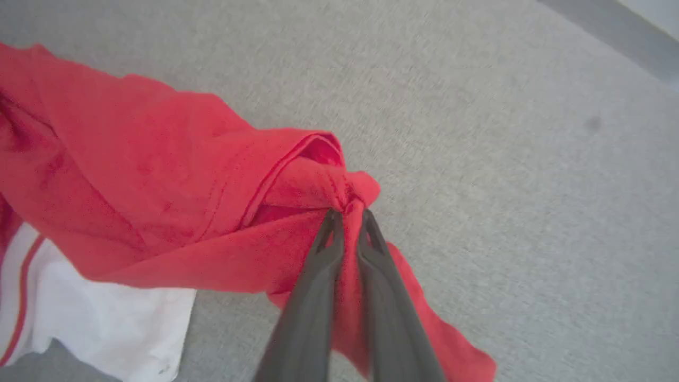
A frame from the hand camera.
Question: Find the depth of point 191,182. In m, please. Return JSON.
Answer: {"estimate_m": 0.123}

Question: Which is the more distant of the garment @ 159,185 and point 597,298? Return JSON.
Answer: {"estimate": "point 597,298"}

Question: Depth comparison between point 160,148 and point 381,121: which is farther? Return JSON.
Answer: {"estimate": "point 381,121"}

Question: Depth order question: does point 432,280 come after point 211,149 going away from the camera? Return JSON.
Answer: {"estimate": true}

